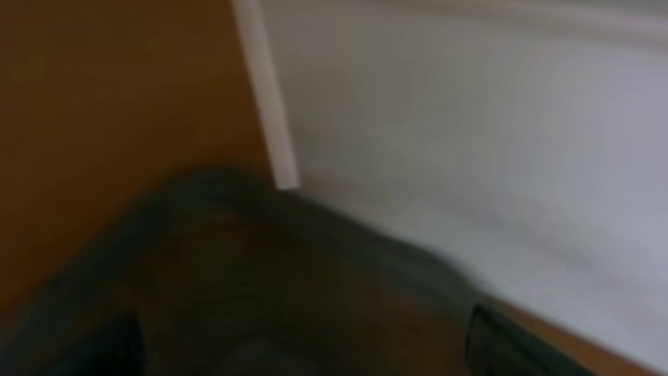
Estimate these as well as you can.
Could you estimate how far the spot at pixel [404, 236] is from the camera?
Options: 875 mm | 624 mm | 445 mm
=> 624 mm
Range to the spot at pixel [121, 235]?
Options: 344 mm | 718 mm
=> 344 mm
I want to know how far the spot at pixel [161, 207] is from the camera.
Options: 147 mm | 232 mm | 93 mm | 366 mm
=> 366 mm
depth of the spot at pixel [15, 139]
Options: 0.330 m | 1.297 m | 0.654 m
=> 0.330 m
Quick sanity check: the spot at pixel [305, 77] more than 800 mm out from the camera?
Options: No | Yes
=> No
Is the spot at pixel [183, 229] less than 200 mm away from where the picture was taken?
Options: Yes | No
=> No
